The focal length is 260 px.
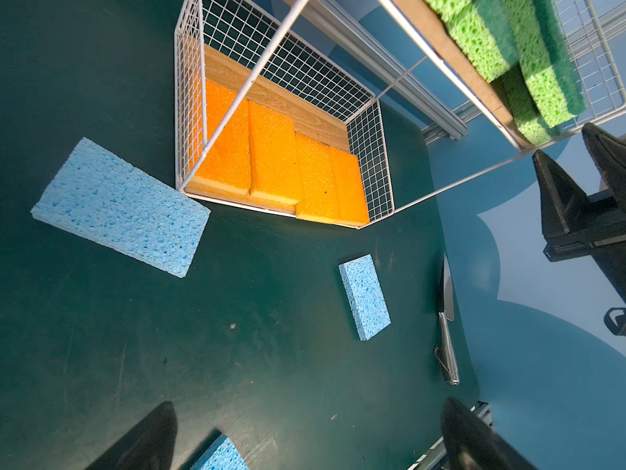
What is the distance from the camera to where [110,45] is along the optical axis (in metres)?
0.276

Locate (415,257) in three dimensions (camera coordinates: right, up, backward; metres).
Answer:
(0.225, -0.048, -0.581)

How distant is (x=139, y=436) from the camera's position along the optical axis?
0.071 meters

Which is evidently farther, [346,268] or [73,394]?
[346,268]

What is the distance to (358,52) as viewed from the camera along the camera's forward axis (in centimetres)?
47.0

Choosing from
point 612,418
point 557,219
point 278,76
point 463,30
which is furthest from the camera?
point 612,418

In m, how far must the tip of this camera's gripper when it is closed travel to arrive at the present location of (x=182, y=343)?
0.206

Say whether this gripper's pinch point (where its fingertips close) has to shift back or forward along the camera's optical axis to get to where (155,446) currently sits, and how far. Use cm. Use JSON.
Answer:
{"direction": "back", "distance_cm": 1.8}

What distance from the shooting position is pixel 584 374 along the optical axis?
0.540m

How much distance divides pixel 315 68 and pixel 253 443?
49.2 centimetres

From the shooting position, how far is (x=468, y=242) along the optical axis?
0.702 metres

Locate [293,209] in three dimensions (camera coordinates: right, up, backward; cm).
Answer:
(-2.7, 3.0, -36.0)

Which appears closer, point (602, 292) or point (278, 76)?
point (278, 76)

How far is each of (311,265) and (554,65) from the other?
0.294 m

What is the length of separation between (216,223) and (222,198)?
0.027 metres

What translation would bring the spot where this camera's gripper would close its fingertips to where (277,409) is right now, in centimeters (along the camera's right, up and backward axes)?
(-4.1, -13.3, -20.1)

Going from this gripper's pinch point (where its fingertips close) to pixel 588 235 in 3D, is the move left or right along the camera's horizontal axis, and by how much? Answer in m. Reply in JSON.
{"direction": "right", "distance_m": 0.248}

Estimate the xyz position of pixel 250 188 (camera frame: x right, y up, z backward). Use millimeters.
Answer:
(-72, 48, -304)

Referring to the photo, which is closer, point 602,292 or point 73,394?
point 73,394

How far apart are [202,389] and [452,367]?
0.489 metres

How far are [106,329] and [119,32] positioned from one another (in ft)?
0.920

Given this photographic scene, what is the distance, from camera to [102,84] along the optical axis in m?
0.262

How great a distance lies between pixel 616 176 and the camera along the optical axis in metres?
0.212

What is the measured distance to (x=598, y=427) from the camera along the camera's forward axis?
1.703ft

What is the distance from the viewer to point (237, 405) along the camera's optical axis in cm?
26.7

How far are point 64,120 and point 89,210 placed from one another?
8.4cm

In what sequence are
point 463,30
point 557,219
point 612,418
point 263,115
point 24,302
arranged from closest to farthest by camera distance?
point 463,30 < point 24,302 < point 557,219 < point 263,115 < point 612,418
